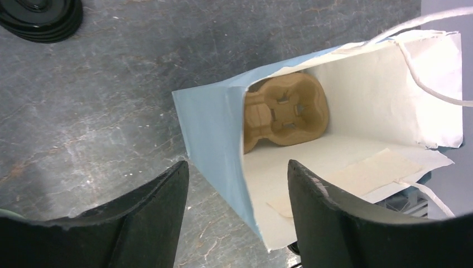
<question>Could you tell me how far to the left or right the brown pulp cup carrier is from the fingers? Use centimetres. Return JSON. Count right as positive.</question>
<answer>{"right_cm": 8.1}</answer>
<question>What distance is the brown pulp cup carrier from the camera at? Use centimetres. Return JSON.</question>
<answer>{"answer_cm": 40.9}</answer>
